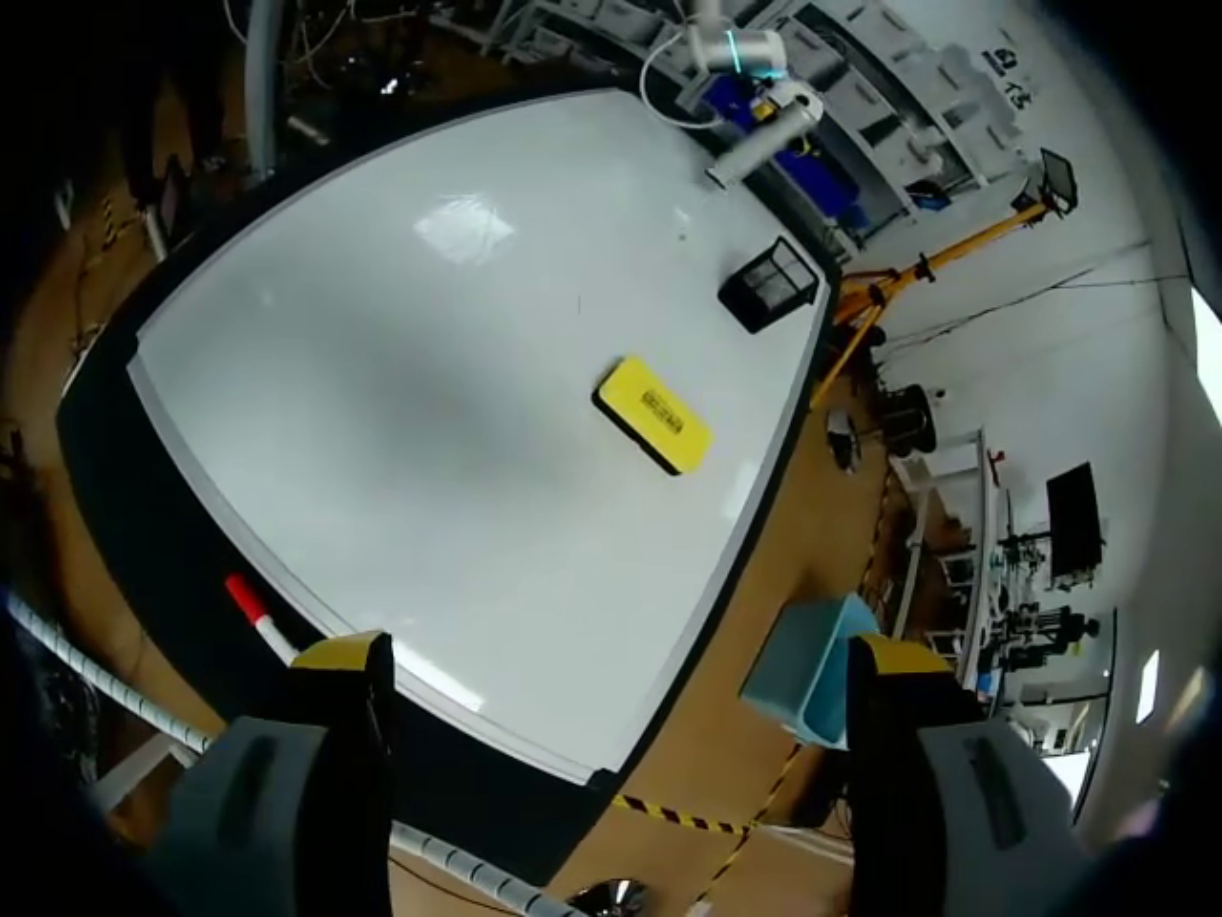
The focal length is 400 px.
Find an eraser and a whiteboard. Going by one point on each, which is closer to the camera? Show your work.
Eraser: at (653, 413), depth: about 34.3 cm
Whiteboard: at (442, 383), depth: about 28.3 cm
Compare the depths: 28.3 < 34.3
Closer to the camera: whiteboard
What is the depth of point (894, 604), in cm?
201.9
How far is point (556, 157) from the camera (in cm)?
39.6
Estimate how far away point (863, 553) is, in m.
1.90
